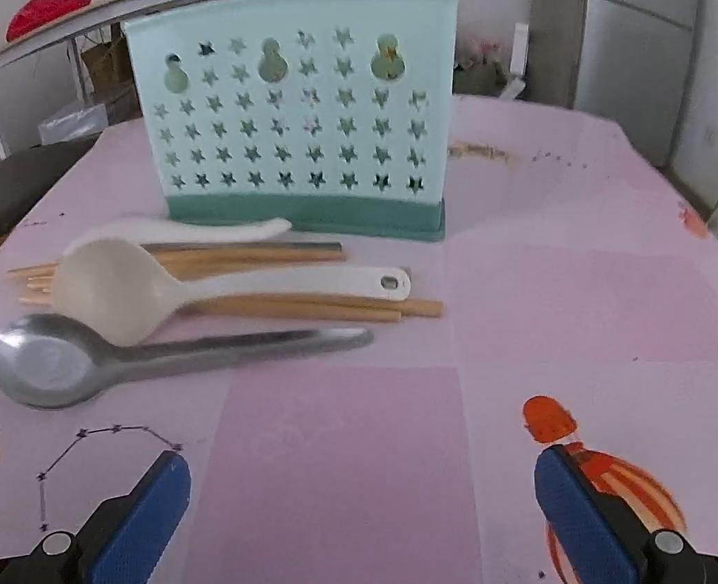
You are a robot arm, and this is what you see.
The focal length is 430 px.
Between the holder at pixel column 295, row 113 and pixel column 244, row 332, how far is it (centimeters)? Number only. 12.1
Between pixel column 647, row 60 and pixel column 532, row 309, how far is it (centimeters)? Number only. 189.1
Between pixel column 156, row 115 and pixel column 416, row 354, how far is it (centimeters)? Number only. 20.8
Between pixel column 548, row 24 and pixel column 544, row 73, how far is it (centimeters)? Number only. 25.4
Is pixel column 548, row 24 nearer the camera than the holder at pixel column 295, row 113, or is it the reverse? holder at pixel column 295, row 113
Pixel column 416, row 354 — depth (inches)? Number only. 7.4
